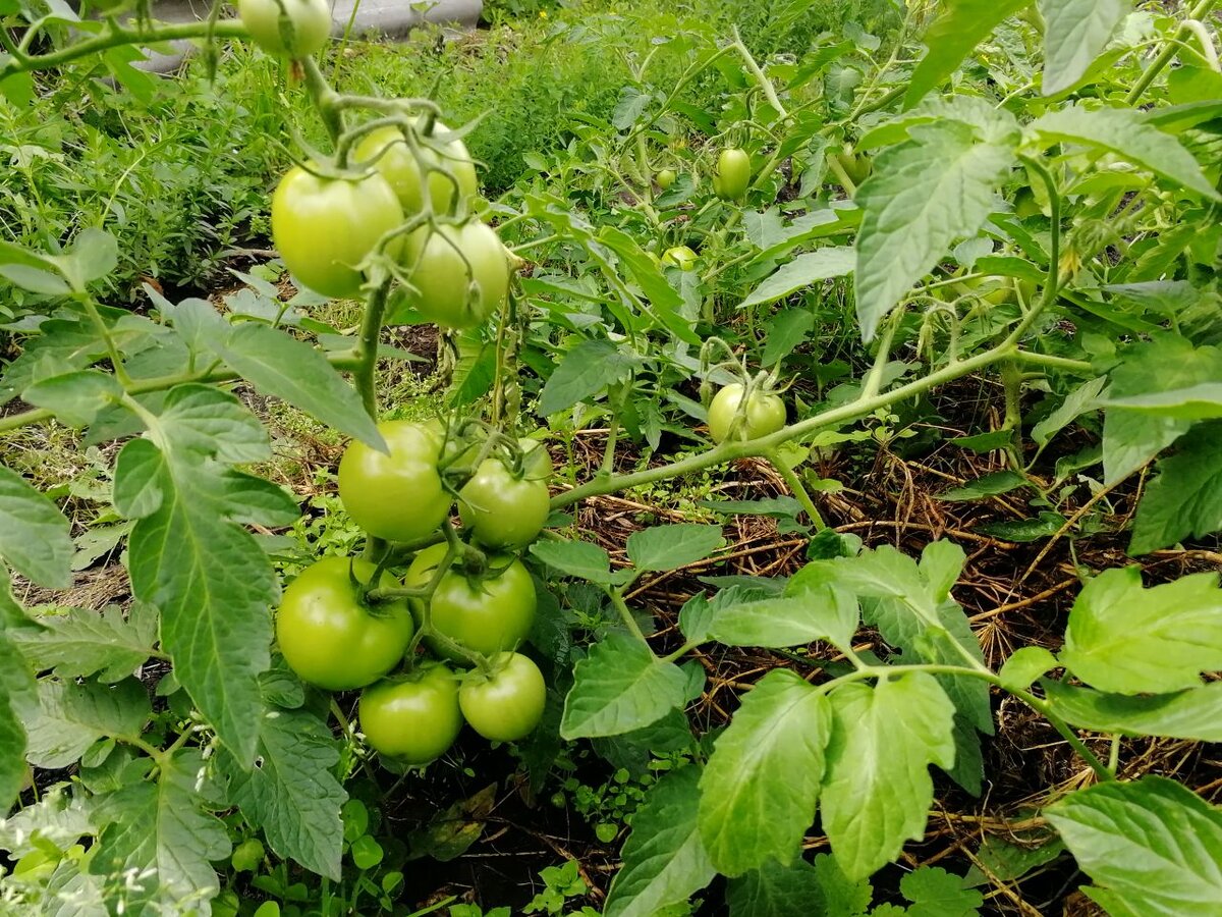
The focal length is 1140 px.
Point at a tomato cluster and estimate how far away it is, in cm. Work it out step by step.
Location: (430, 592)
Edge pixels: (401, 763), (454, 435)
Size in the image = sqrt((454 - 401)**2 + (763 - 435)**2) = 332 px
Physical size ~ 15.9 cm
Depth = focal length * physical size / size in the image = 1140 * 15.9 / 332 = 54.6 cm
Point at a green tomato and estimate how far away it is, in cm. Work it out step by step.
Location: (340, 626)
Edge pixels: (287, 587), (395, 665)
Size in the image = sqrt((395 - 287)**2 + (665 - 587)**2) = 133 px
Physical size ~ 6.2 cm
Depth = focal length * physical size / size in the image = 1140 * 6.2 / 133 = 53.1 cm
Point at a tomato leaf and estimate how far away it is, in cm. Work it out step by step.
Location: (924, 207)
Edge pixels: (857, 319), (1000, 114)
Size in the image = sqrt((1000 - 857)**2 + (319 - 114)**2) = 250 px
Physical size ~ 9.6 cm
Depth = focal length * physical size / size in the image = 1140 * 9.6 / 250 = 43.8 cm
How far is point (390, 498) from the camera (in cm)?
50.3
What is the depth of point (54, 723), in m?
0.55
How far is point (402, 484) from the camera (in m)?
0.50
